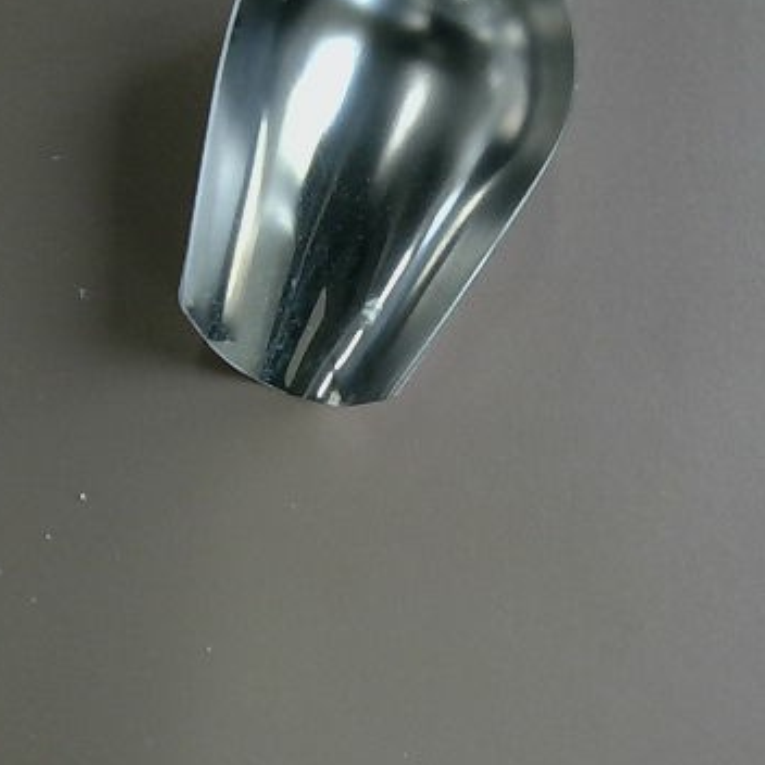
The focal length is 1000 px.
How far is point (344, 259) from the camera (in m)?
0.300
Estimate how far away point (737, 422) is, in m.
0.325
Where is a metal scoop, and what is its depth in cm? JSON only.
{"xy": [381, 144], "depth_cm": 30.0}
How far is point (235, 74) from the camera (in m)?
0.283
